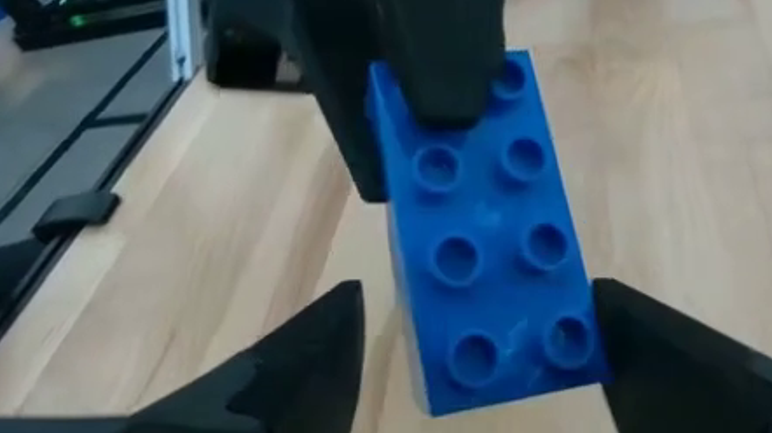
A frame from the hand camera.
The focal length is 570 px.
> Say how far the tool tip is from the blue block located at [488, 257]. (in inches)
0.6 inches.
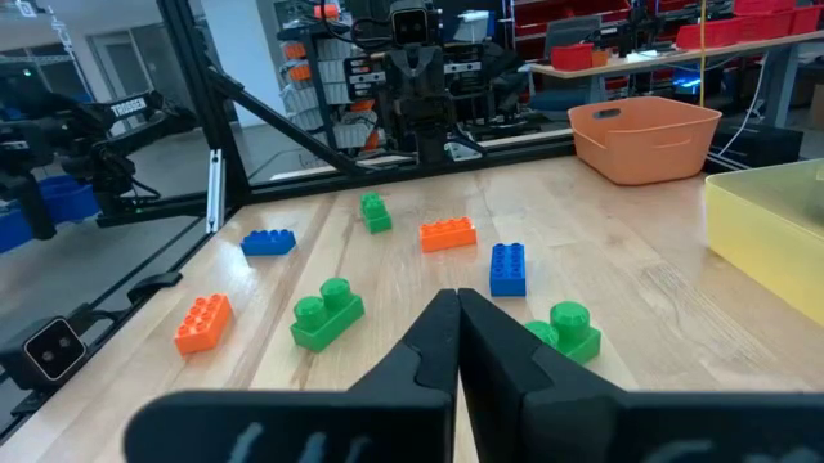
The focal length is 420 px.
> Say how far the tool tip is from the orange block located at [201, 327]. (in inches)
13.6 inches.
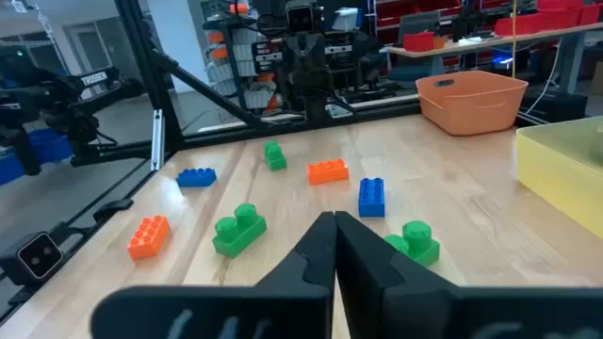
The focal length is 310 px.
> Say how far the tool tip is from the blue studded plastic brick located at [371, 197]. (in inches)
11.3 inches.
